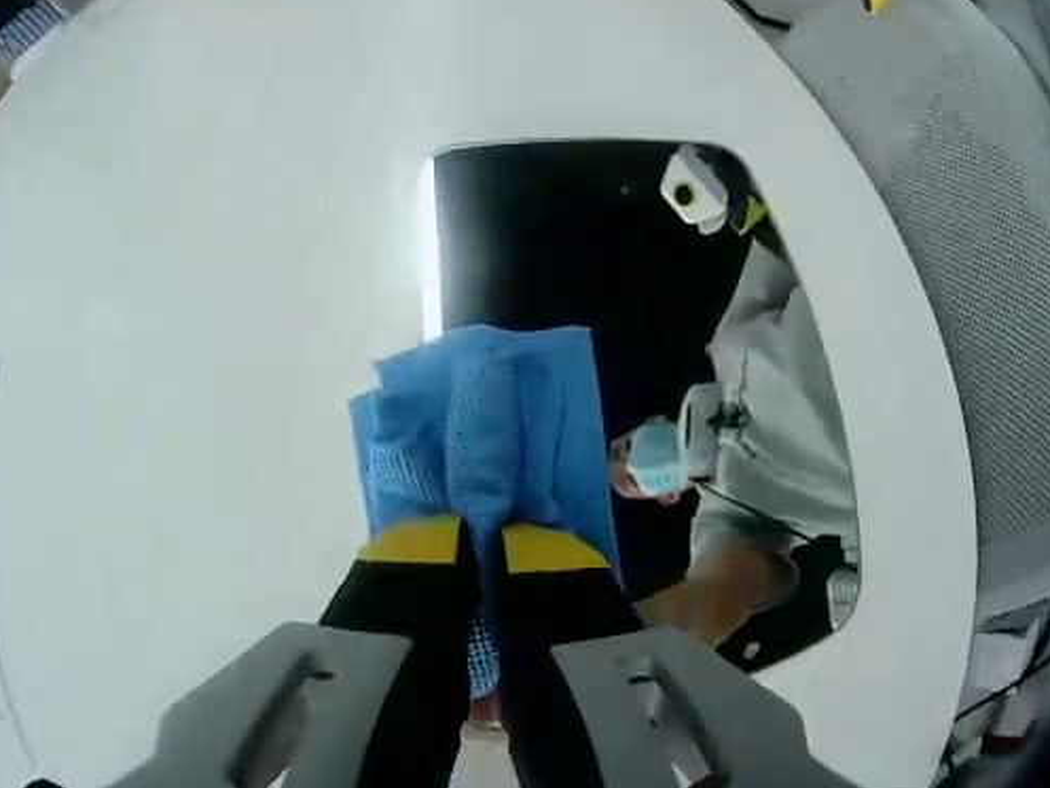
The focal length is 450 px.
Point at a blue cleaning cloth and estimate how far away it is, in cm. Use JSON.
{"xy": [481, 422], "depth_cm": 11.9}
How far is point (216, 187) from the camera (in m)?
0.21
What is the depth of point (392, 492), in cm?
11.8
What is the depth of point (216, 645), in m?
0.12
